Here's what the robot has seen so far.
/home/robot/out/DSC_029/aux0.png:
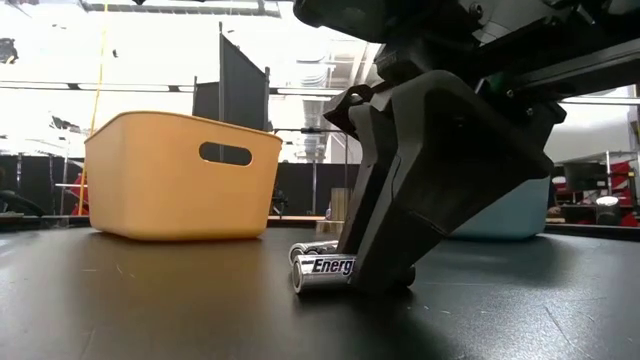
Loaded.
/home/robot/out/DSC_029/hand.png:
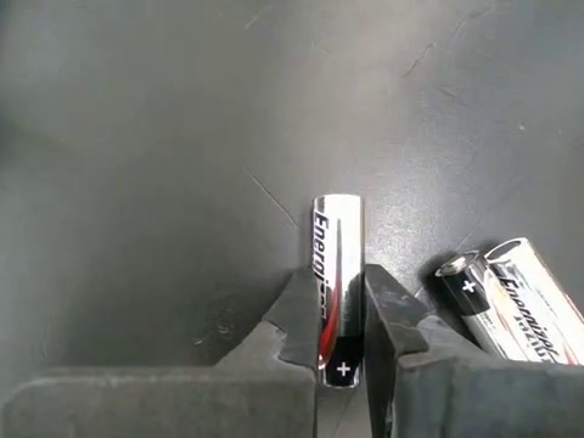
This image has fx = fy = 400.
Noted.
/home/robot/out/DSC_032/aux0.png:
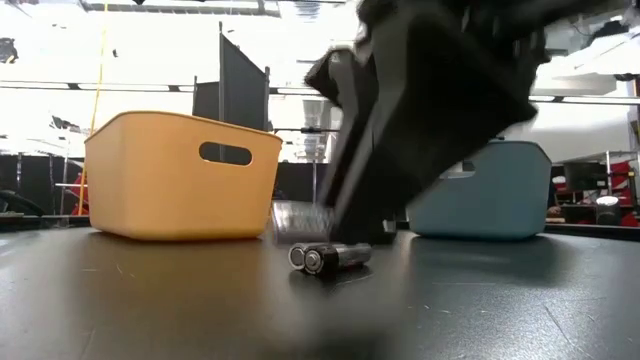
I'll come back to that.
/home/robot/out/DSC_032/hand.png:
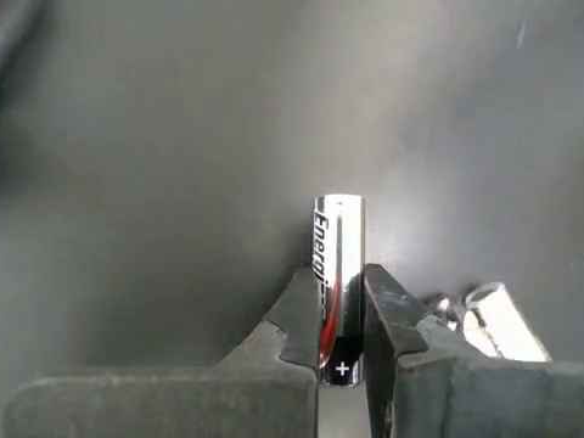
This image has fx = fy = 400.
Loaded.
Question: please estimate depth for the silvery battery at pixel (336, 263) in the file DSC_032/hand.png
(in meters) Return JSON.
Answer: {"result_m": 0.109}

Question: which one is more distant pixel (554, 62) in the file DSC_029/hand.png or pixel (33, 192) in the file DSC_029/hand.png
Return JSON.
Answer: {"result": "pixel (554, 62) in the file DSC_029/hand.png"}

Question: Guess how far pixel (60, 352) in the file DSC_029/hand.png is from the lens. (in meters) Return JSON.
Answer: {"result_m": 0.103}

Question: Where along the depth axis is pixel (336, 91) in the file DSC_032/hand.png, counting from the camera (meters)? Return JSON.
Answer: {"result_m": 0.155}

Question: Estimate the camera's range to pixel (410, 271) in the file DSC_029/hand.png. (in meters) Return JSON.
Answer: {"result_m": 0.117}

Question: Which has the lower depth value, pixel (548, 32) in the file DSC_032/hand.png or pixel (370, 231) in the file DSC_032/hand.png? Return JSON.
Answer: {"result": "pixel (370, 231) in the file DSC_032/hand.png"}

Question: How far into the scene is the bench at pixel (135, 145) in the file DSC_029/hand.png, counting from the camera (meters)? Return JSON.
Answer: {"result_m": 0.111}

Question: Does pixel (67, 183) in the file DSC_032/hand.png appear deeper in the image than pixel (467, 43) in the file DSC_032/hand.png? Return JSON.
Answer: {"result": false}

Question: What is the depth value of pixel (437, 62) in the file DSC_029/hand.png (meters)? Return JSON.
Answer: {"result_m": 0.126}

